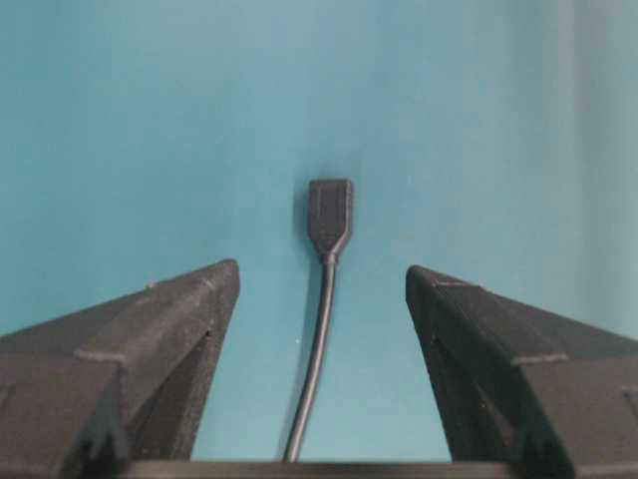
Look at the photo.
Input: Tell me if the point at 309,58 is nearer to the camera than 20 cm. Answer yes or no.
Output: No
